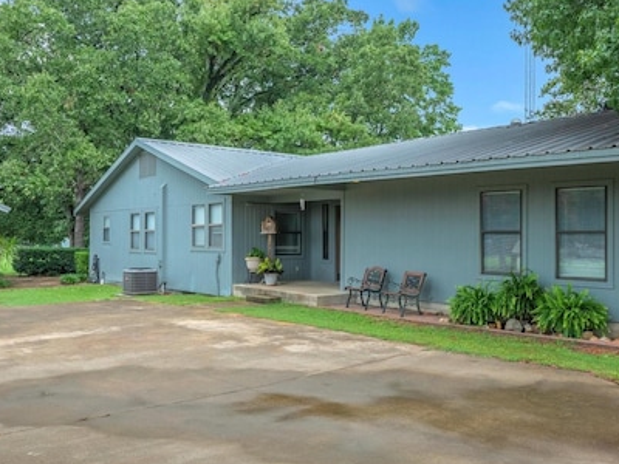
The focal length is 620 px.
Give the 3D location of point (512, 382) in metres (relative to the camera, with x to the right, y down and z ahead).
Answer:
(2.07, 1.53, 6.18)

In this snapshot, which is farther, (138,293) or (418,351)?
(138,293)

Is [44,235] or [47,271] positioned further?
[44,235]

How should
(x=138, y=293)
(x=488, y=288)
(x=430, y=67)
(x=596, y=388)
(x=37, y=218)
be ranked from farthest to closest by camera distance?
(x=430, y=67) > (x=37, y=218) > (x=138, y=293) > (x=488, y=288) > (x=596, y=388)

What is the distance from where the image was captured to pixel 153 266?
18.4m

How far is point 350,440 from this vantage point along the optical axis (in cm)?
447

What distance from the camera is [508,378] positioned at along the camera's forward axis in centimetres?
639

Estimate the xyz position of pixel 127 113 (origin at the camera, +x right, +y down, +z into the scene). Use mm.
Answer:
(-7073, -4631, 25060)

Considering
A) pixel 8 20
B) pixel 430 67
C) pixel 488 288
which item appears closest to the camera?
pixel 488 288

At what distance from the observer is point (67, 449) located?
4411 millimetres

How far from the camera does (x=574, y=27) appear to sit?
9.21 meters

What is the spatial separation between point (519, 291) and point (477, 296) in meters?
0.80

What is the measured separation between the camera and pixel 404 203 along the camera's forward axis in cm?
1211

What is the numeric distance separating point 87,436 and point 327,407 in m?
1.90

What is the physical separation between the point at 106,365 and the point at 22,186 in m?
17.4

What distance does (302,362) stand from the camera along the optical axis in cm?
735

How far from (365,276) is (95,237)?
1241 centimetres

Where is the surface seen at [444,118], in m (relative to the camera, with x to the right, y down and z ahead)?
(7.27, -6.09, 32.99)

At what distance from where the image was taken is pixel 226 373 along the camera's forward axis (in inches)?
269

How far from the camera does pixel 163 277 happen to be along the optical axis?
17883 mm

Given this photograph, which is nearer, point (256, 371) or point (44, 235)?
point (256, 371)

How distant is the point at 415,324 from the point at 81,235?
62.8 ft

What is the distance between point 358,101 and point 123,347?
22935 mm
